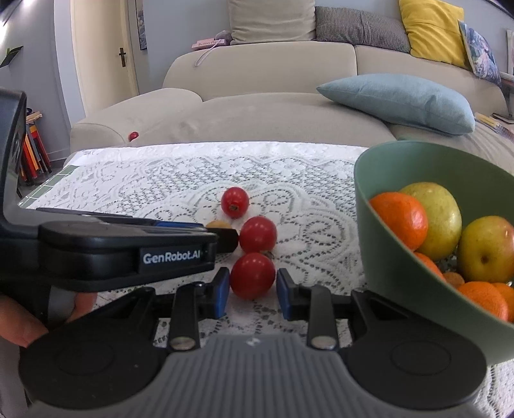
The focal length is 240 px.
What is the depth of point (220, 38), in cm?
102.6
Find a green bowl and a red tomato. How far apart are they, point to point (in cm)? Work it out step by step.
Green bowl: at (395, 267), depth ≈ 8.6 cm
Red tomato: at (252, 275), depth ≈ 13.4 cm
Difference in the image plane ≈ 6.0 cm
Depth difference = 13.4 − 8.6 = 4.8 cm
Total distance = √(difference in the image plane² + depth difference²) = √(6.0² + 4.8²) = 7.7 cm
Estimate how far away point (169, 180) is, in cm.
33.0
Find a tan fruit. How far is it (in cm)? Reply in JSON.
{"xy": [443, 213], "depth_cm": 13.1}
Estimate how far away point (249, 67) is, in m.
0.981
